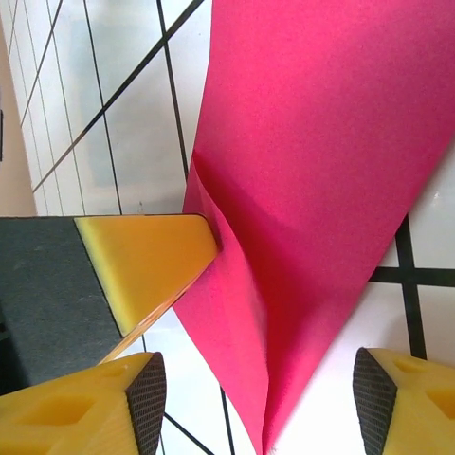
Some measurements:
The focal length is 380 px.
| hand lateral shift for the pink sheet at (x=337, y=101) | right 2 centimeters |
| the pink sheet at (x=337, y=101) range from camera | 9 centimeters |
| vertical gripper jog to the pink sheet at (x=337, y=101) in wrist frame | up 6 centimeters |
